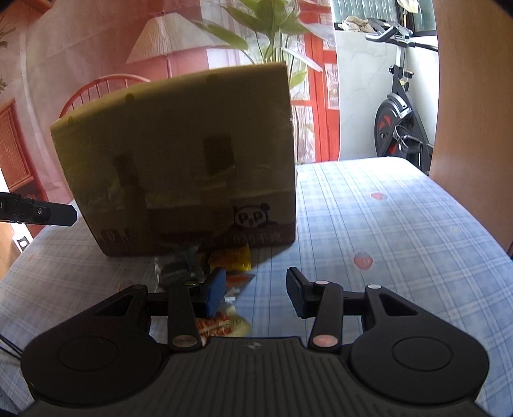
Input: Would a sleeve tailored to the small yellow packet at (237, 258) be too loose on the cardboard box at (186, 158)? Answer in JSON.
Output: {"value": "no"}
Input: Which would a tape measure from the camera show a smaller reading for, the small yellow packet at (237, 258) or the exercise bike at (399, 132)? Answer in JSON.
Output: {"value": "the small yellow packet"}
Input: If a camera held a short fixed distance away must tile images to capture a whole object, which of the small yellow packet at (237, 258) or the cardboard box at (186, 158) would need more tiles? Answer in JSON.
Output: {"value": "the cardboard box"}
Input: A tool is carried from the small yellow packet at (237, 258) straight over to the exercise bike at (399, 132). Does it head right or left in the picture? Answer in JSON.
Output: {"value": "right"}
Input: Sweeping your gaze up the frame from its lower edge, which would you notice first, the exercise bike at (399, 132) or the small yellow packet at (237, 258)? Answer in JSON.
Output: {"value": "the small yellow packet"}
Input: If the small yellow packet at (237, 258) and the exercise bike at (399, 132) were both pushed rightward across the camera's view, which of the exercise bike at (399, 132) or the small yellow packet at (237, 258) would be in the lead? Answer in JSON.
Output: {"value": "the exercise bike"}
